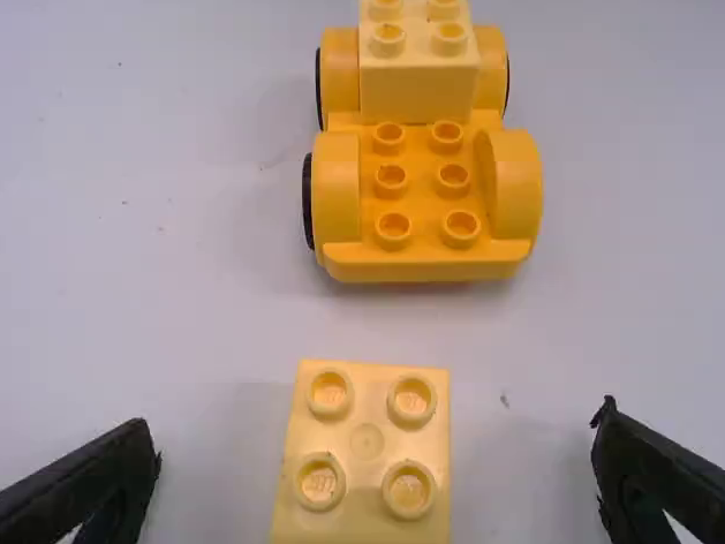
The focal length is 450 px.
Prompt: depth from camera for pixel (x=436, y=440)
A. 18.0 cm
B. 8.6 cm
Response: B.

Prompt: Estimate the camera's range to pixel (x=385, y=182).
A. 7.5 cm
B. 12.1 cm
Response: B.

Prompt: From this vantage point, how far off is pixel (x=149, y=387)?
A. 23.5 cm
B. 11.4 cm
C. 5.5 cm
Response: B.

Prompt: How far does pixel (x=249, y=352) lie from the point of view of this shot?
A. 11.8 cm
B. 5.5 cm
C. 2.5 cm
D. 25.5 cm
Response: A.

Prompt: What is the distance between pixel (x=385, y=182) and pixel (x=378, y=35), measured point to point?
A. 8.9 cm
B. 1.8 cm
C. 4.1 cm
Response: C.

Prompt: What's the distance to pixel (x=159, y=466) from the camera position?
A. 19.3 cm
B. 36.2 cm
C. 5.5 cm
D. 10.3 cm
Response: D.

Prompt: For this image, determine the depth of pixel (x=378, y=35).
A. 12.2 cm
B. 8.1 cm
C. 5.4 cm
Response: A.

